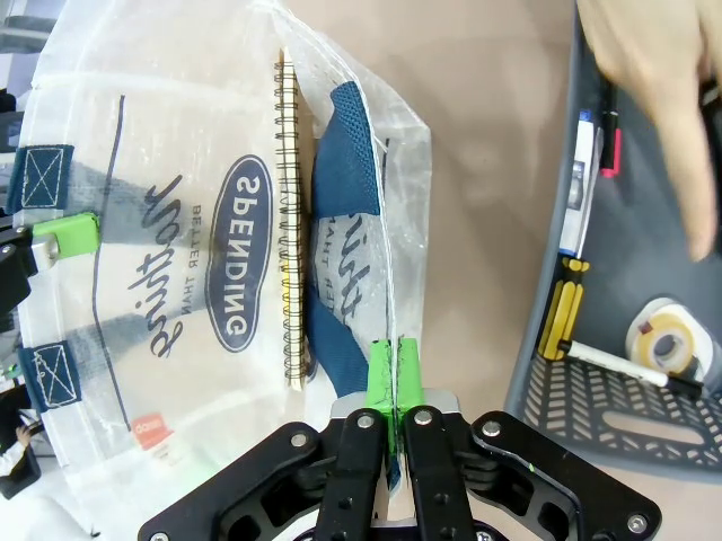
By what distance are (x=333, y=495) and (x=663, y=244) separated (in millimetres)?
312

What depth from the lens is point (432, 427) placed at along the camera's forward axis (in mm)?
100

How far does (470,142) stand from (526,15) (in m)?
0.131

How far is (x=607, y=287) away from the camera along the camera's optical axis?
11.15 inches

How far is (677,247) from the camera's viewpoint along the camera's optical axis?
0.846ft

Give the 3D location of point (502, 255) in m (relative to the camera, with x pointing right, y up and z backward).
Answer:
(0.109, 0.019, -0.315)

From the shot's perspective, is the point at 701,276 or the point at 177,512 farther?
the point at 701,276

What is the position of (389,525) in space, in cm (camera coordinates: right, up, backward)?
(0.5, -5.1, -7.3)

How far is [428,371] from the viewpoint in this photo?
0.348 metres

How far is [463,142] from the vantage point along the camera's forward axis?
1.047ft

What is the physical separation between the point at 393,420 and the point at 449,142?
26.6 cm

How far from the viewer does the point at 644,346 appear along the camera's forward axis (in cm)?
26.3

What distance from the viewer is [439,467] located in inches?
3.33

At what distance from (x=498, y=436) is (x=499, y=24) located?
337 mm

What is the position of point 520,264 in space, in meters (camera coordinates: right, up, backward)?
(0.123, 0.012, -0.311)

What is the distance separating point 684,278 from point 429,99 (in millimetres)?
261

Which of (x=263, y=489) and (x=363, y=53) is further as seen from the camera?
(x=363, y=53)

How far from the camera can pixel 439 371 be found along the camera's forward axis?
0.344 m

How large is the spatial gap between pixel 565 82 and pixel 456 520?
1.075ft

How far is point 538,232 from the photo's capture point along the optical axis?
0.992ft

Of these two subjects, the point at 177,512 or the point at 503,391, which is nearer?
the point at 177,512
